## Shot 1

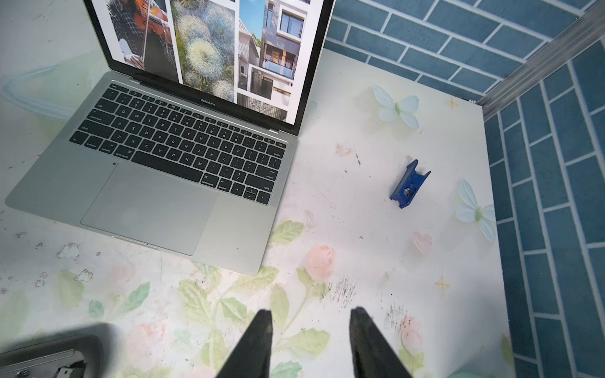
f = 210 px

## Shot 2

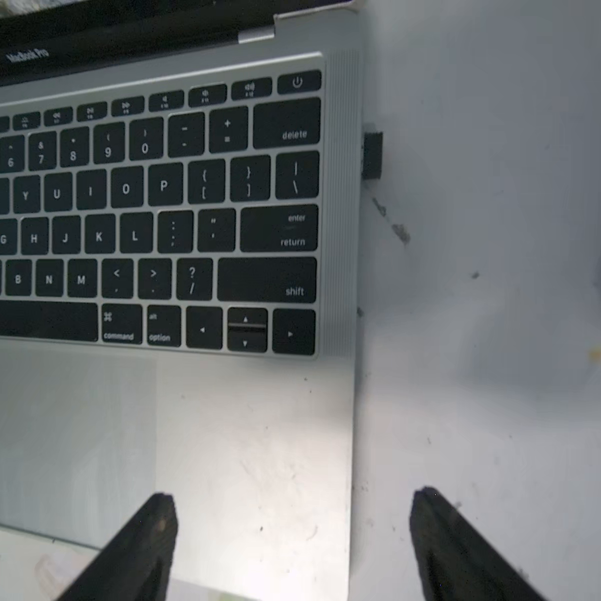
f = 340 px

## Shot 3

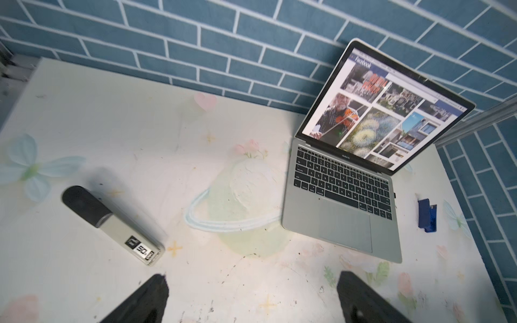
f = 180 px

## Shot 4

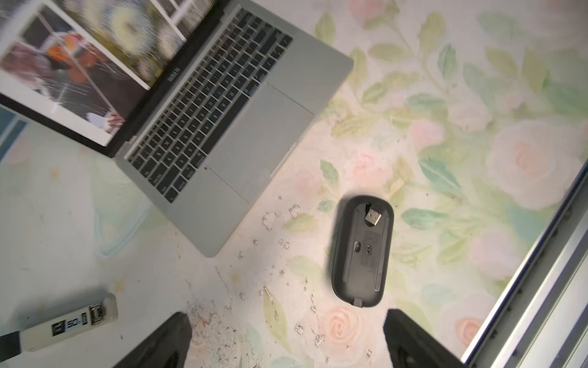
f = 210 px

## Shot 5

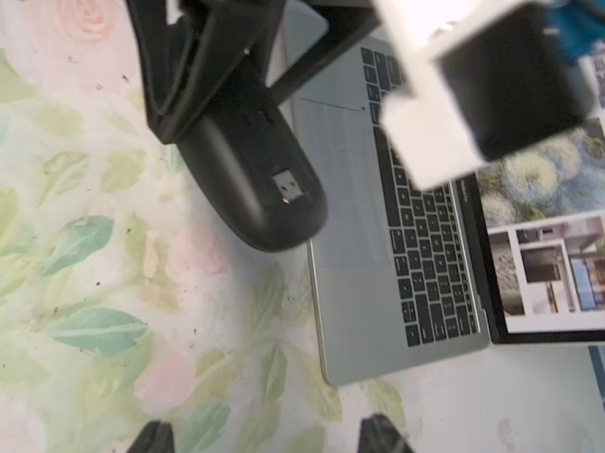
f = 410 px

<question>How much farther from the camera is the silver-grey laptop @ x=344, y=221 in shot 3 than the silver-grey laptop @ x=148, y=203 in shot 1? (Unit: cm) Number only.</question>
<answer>12.6</answer>
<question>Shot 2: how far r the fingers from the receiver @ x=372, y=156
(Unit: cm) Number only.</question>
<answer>11.5</answer>
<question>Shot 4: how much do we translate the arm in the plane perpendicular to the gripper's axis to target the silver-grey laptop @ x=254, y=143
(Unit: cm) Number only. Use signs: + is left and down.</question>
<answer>4.5, -2.2</answer>
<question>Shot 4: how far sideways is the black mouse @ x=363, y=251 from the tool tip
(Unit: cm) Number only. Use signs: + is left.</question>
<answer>-8.2</answer>
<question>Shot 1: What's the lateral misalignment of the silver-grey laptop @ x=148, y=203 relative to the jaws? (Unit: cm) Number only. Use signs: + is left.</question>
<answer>21.6</answer>
